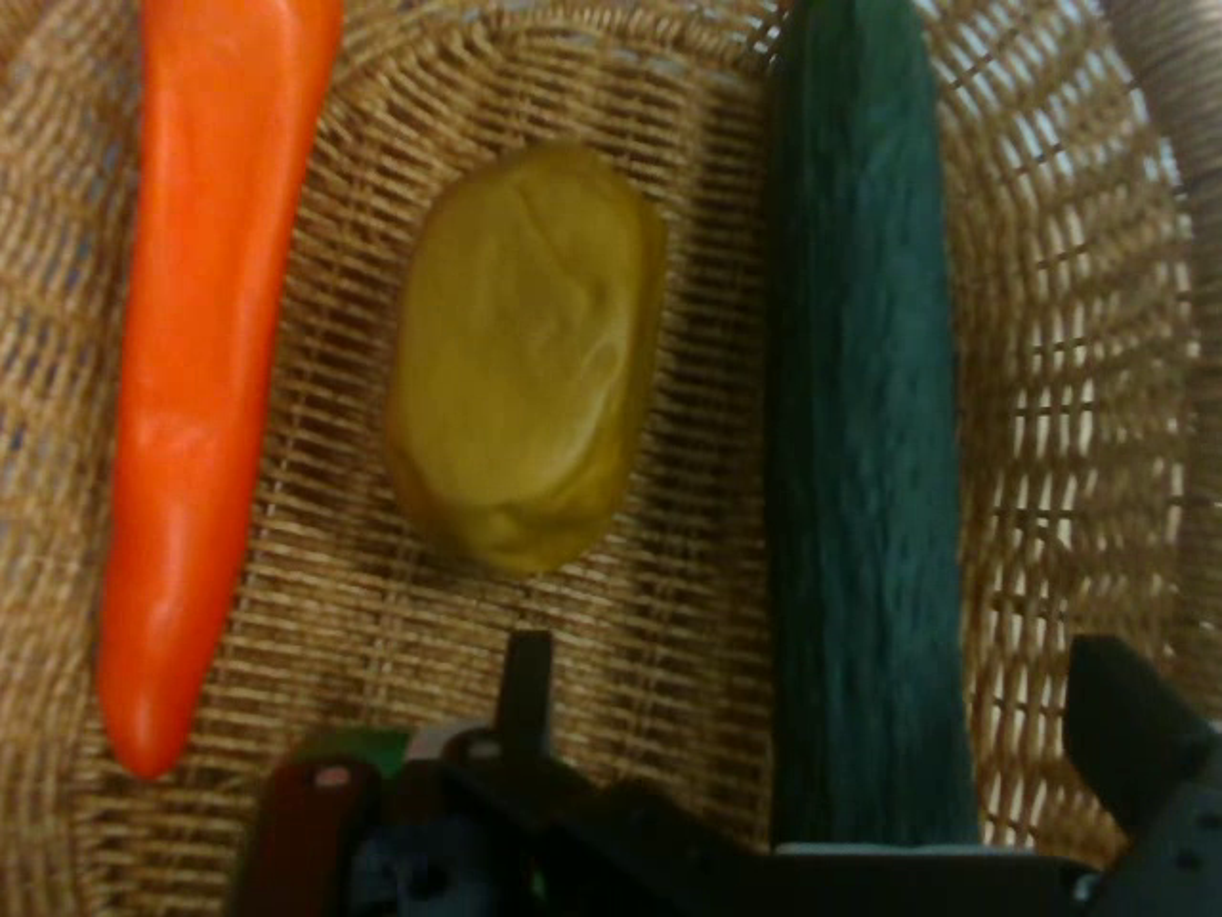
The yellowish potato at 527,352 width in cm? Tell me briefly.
Around 5.2 centimetres, I'd say.
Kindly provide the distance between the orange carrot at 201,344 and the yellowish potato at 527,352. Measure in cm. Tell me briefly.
It comes to 6.6 centimetres.
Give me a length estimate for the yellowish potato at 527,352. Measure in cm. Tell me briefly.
Approximately 8.8 centimetres.
